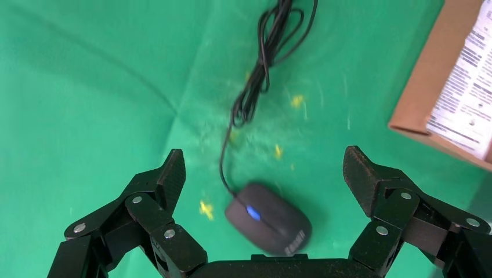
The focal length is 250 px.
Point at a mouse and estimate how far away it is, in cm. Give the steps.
Pixel: (272, 223)
Endpoints: (254, 243), (284, 200)
Apparent span = √((284 - 254)² + (243 - 200)²) = 52 px
Physical span ≈ 6.2 cm
Depth = focal length · physical span / apparent span = 250 · 6.2 / 52 = 29.8 cm
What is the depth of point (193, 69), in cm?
23.3
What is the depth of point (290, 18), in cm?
24.4
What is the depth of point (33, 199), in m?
0.226
